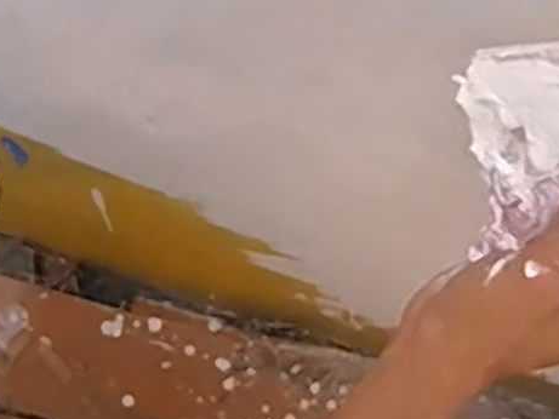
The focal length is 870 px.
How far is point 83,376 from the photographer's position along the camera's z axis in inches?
54.09

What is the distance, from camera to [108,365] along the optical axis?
1.396 meters

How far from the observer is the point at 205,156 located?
818 mm

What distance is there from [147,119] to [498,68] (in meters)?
0.344

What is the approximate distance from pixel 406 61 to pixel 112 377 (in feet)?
3.205

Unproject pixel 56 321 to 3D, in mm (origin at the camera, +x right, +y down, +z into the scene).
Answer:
(-362, 183, 1372)

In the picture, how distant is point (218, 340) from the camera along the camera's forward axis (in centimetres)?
146.4

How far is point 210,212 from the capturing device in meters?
0.929

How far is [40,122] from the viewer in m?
0.785

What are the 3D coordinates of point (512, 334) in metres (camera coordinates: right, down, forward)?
(0.094, 0.053, 0.387)

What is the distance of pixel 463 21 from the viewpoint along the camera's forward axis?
1.583 ft

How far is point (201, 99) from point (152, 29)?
0.105 m

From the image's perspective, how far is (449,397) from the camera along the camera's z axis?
399 mm

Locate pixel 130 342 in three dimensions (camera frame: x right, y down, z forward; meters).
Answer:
(-0.247, 0.219, 1.411)

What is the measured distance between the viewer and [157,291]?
4.992 ft

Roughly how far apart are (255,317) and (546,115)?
42.42 inches

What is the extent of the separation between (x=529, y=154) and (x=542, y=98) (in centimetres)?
2.6
